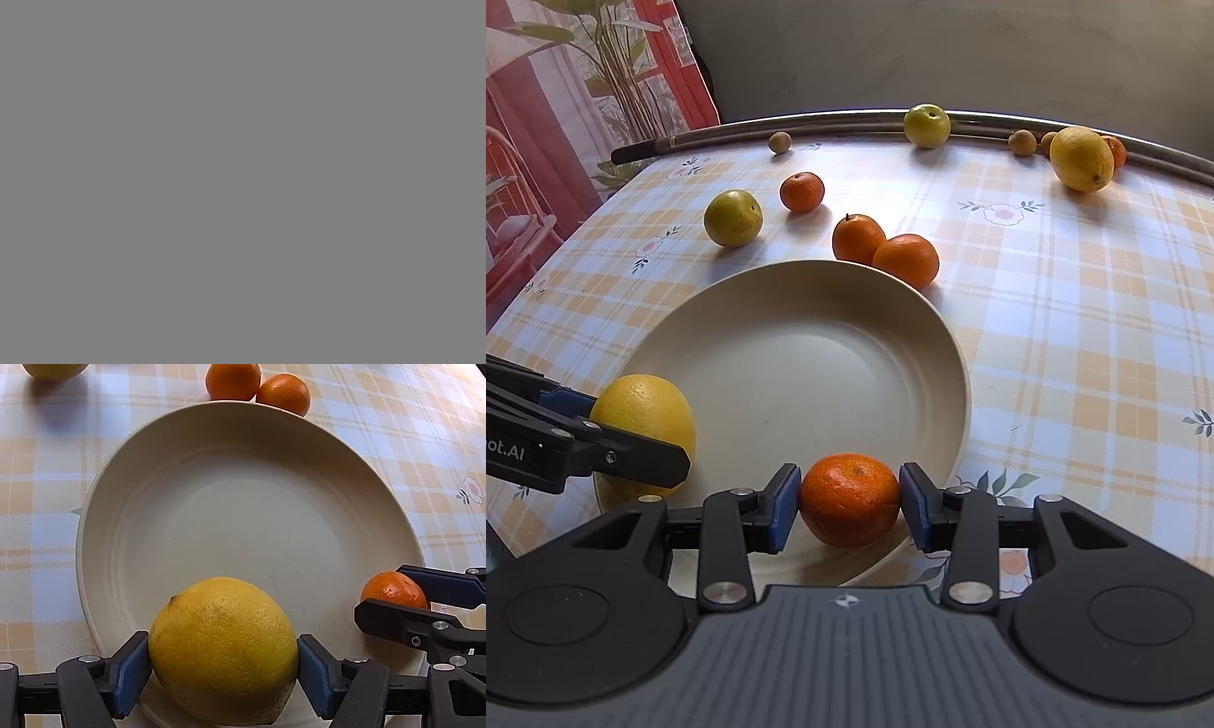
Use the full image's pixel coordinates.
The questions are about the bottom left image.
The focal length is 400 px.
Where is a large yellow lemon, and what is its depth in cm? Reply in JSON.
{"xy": [224, 650], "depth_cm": 12.1}
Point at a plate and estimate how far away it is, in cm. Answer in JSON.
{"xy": [250, 486], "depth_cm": 23.3}
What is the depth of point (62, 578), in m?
0.177
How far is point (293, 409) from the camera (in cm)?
24.9
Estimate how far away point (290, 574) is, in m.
0.217
